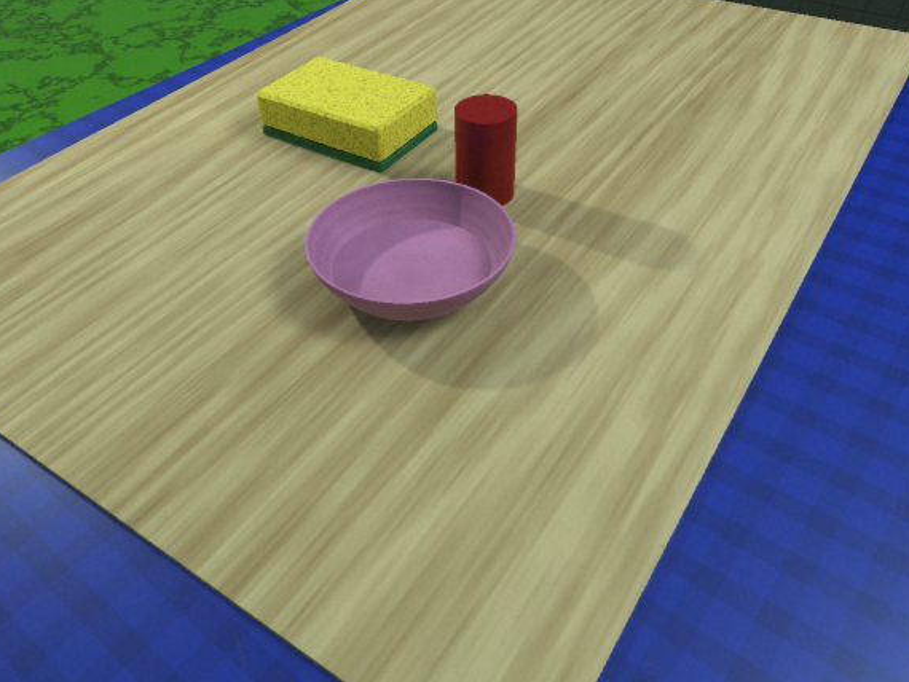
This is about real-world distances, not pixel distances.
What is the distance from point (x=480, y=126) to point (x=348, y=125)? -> 8.5 centimetres
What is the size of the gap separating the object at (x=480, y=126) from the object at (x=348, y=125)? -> 4.2 centimetres
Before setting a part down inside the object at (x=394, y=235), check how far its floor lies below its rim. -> 1.7 centimetres
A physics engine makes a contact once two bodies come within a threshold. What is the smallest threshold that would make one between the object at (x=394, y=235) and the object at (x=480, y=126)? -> 1.3 centimetres
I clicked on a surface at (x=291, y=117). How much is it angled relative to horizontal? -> 90°
